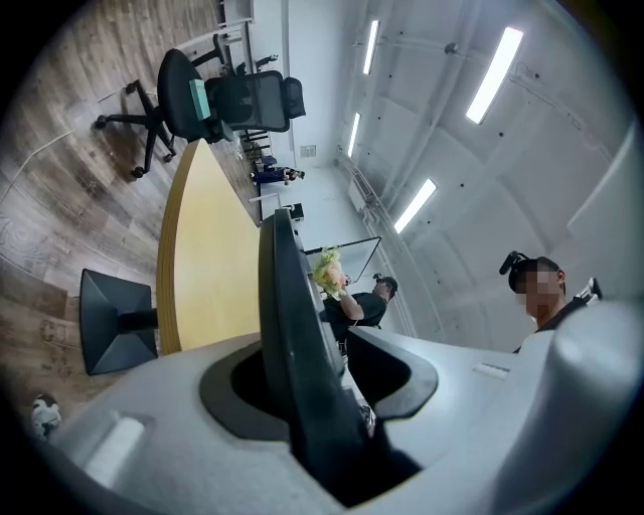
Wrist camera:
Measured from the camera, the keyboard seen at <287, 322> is 2.3 inches away.
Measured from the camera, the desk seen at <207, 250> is 8.9 inches away.
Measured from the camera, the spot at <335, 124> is 158.3 inches away.
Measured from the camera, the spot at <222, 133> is 22.7 inches away.
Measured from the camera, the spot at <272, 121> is 35.3 inches away.
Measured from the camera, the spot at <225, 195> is 13.6 inches away.
